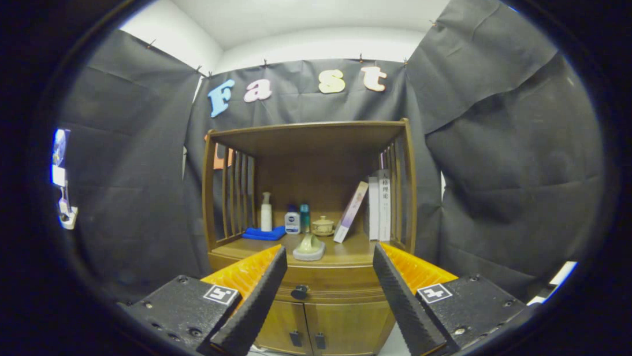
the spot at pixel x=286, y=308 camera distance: 0.374 m
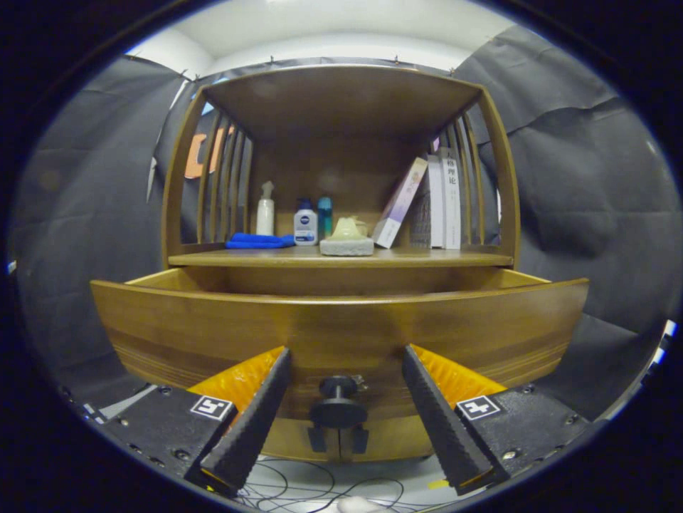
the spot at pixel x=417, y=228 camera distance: 0.556 m
